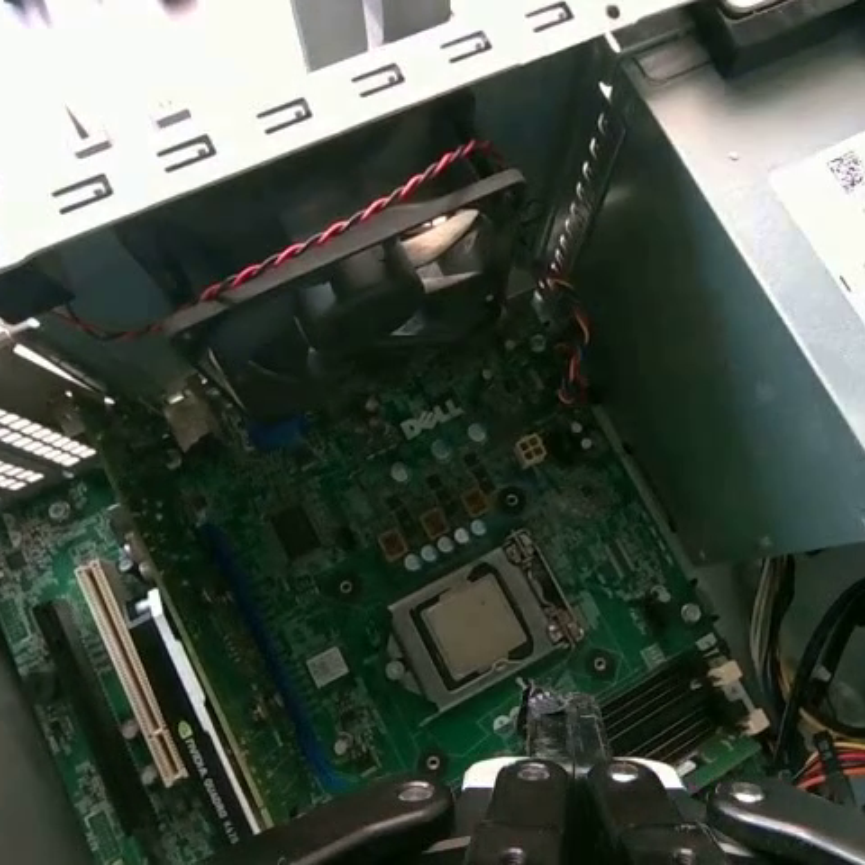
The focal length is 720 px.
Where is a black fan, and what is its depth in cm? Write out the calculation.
Location: (411, 280)
Edges: (216, 378), (516, 228)
Span in pixels = √((516 − 216)² + (378 − 228)²) = 335 px
Real span ≈ 9.6 cm
Distance from the camera = focal length × real span / span in pixels = 720 × 9.6 / 335 = 20.6 cm
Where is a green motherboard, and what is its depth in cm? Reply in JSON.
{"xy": [440, 545], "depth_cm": 28.3}
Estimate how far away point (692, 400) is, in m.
0.238
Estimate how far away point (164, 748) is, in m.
0.249
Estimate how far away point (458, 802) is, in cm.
10.9
